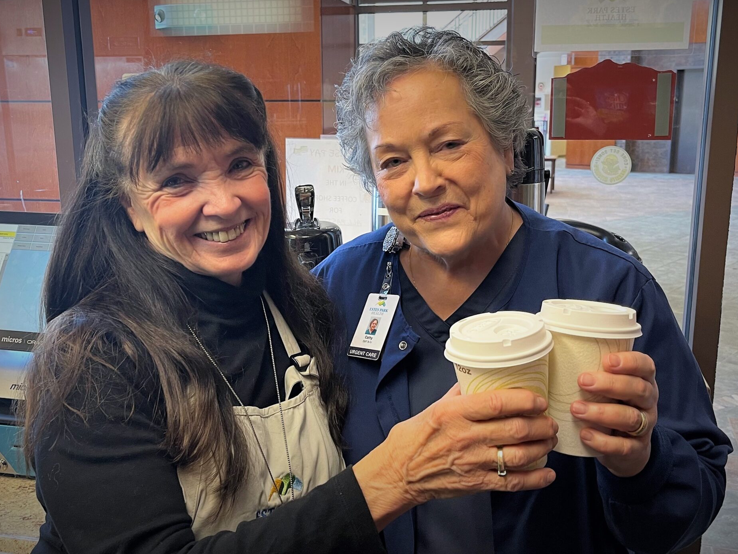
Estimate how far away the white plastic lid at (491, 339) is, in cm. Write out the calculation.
Endpoints: (445, 345), (551, 336)
Real size ≈ 14.8 cm
Size in the image = √((551 − 445)² + (345 − 336)²) = 106 px
Focal length ≈ 660 px
Depth = focal length × real size / size in the image = 660 × 14.8 / 106 = 92.2 cm
